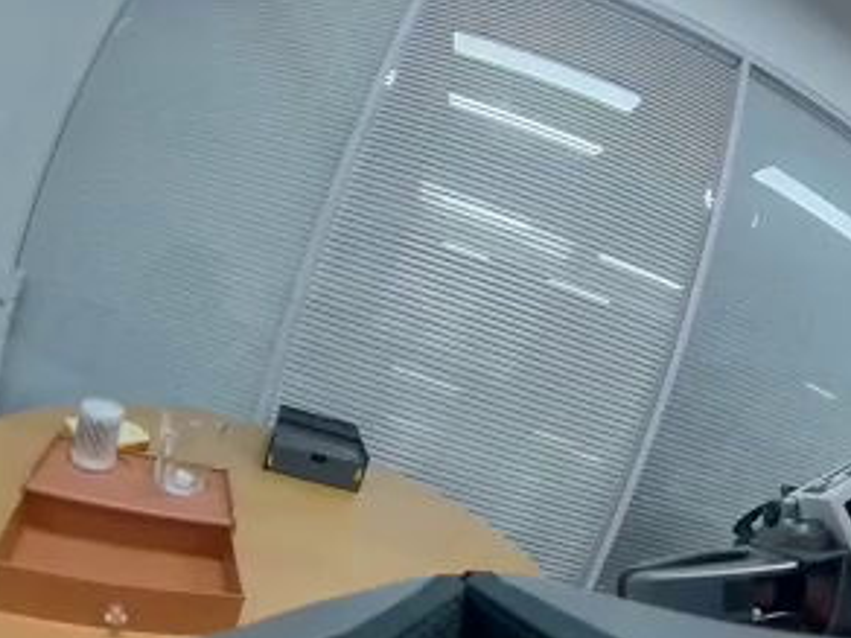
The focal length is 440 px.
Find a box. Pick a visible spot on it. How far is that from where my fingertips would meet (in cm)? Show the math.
Where the fingertips would meet: pixel (480, 547), depth ≈ 11.0 cm
Box: pixel (313, 444), depth ≈ 88.2 cm
Forward = object depth - fingertip depth = 88.2 - 11.0 = 77.2 cm
Right of the fingertips ≈ -29.3 cm
Down from the fingertips ≈ 15.2 cm
Distance = √(forward² + right² + down²) = √(77.2² + (-29.3)² + 15.2²) = 84.0 cm
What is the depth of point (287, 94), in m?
1.20
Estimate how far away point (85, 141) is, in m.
1.18
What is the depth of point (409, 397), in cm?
121.5
